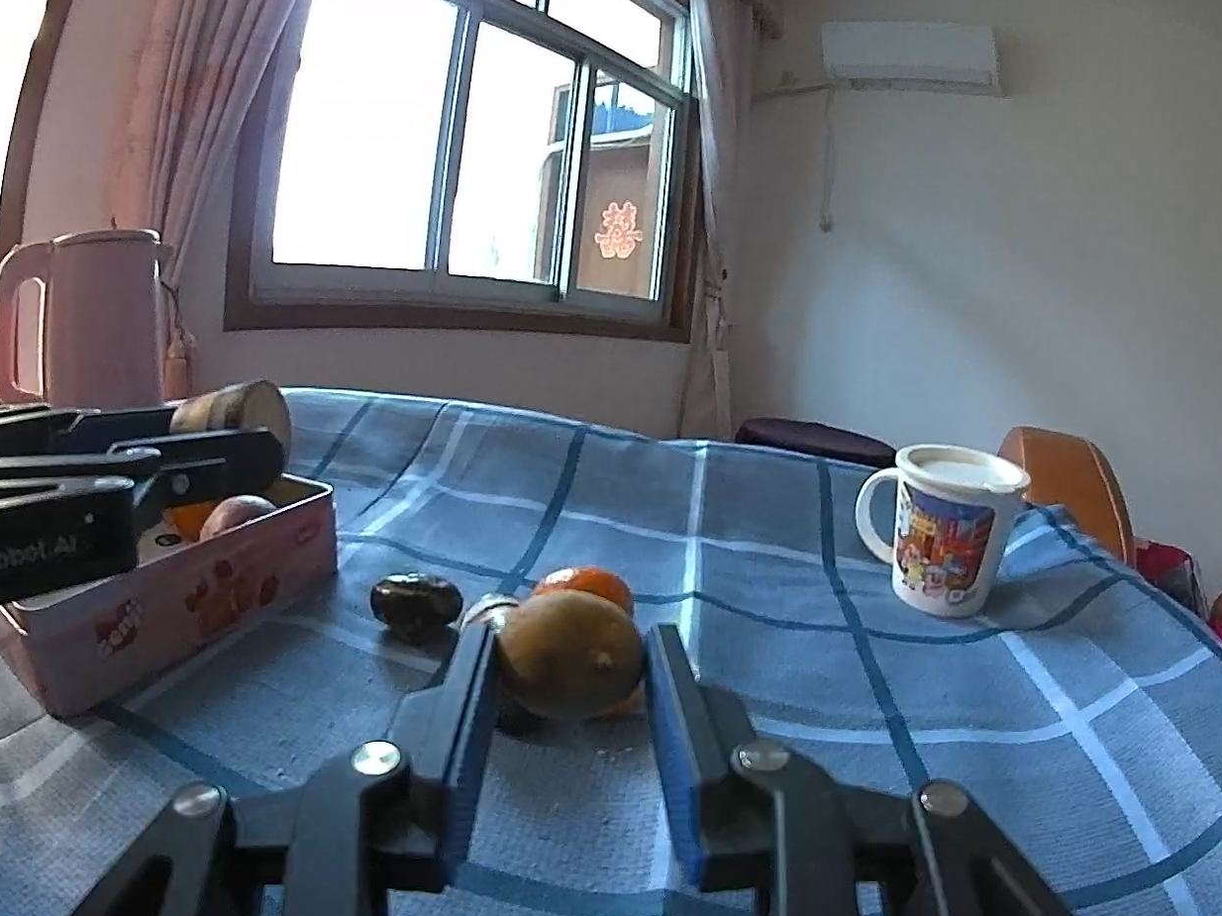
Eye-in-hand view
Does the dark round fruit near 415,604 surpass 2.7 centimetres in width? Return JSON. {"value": true}
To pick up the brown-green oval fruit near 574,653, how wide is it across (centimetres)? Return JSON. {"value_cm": 2.6}
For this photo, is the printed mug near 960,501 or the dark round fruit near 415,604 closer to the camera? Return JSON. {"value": "dark round fruit"}
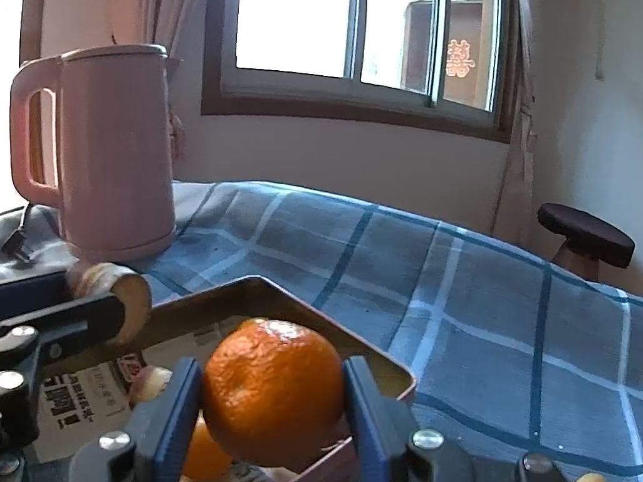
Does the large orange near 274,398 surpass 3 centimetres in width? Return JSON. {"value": true}
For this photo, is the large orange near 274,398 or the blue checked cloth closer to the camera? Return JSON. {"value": "large orange"}
